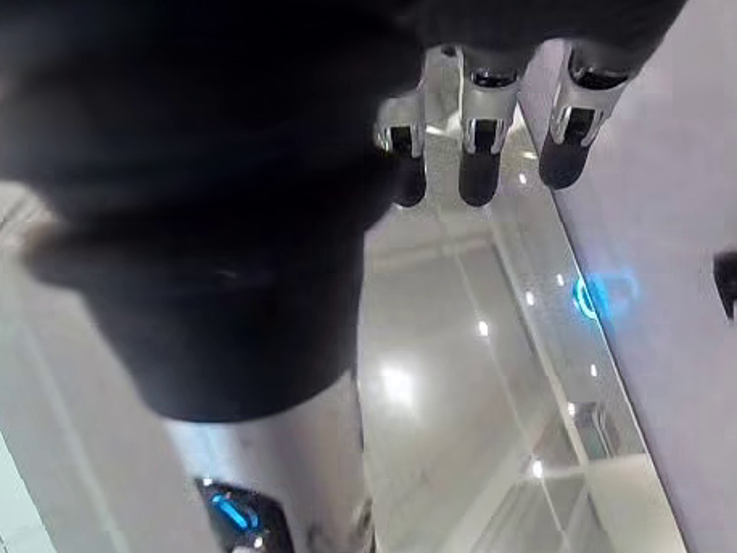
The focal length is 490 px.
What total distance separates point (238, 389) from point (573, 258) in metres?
0.55

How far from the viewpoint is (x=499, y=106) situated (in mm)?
156

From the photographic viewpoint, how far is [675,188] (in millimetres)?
485

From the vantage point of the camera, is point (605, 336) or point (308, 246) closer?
point (308, 246)

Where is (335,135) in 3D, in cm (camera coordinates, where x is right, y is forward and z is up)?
(-0.4, 5.6, 1.6)

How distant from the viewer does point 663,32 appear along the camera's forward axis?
0.08 meters

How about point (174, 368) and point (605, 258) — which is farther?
point (605, 258)

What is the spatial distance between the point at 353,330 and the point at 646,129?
0.53 m

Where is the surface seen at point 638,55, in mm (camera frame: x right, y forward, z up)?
(48, 87, 39)

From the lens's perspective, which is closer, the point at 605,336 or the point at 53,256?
the point at 53,256

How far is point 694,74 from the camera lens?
468 mm

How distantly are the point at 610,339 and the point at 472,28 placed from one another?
1.795 ft

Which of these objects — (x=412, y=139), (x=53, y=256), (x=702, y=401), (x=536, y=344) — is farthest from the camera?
(x=536, y=344)

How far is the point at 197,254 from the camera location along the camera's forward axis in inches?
2.05

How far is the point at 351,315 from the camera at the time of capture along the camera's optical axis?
73 millimetres

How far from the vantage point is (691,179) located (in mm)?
476

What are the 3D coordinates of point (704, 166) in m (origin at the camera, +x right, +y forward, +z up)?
(0.331, 0.469, 0.109)

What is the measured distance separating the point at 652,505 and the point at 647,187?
0.37 m

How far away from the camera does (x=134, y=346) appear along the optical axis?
0.06m

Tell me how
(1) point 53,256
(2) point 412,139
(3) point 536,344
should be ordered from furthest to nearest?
(3) point 536,344 > (2) point 412,139 > (1) point 53,256

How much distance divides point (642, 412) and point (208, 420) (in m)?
0.58

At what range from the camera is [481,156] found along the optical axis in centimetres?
17.8

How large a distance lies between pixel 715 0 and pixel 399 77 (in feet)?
1.83
